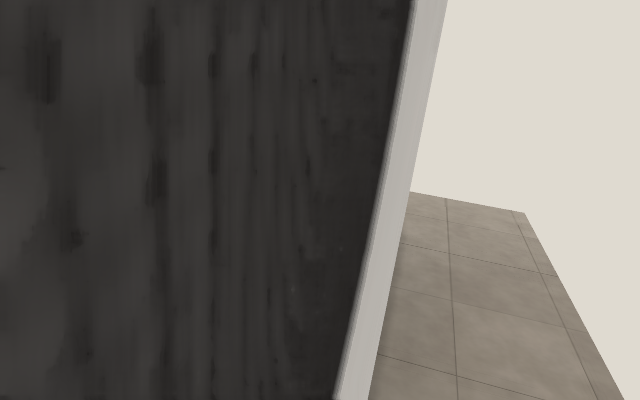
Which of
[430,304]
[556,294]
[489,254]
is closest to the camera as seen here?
[430,304]

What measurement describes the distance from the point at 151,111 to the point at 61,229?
0.180ft

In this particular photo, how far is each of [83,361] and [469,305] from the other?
2002mm

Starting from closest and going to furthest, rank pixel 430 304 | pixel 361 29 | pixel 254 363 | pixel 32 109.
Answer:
pixel 32 109 → pixel 254 363 → pixel 361 29 → pixel 430 304

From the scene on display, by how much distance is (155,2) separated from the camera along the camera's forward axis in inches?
5.76

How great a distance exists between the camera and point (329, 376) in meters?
0.992

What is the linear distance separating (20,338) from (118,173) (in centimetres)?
5.9

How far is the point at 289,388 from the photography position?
1.738 ft

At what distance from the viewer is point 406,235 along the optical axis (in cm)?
257.3

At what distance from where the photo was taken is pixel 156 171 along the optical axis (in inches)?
6.54

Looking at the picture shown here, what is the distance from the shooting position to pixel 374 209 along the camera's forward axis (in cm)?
134.9

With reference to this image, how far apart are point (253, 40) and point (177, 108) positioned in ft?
0.264

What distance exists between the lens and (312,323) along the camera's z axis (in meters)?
0.604

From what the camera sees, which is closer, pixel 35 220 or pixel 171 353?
pixel 35 220

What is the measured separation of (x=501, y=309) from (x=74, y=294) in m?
2.083

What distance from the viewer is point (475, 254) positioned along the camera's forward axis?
2429 mm

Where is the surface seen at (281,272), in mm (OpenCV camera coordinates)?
(-36, 68, 382)

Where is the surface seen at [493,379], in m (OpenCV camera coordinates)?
(0.644, 0.667, 1.501)

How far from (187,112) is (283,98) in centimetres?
12.5

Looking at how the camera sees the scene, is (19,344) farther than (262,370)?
No

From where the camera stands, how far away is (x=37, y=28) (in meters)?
0.105

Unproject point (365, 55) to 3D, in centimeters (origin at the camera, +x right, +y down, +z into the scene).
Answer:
(6.7, -21.3, 59.6)

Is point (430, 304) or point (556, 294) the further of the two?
point (556, 294)
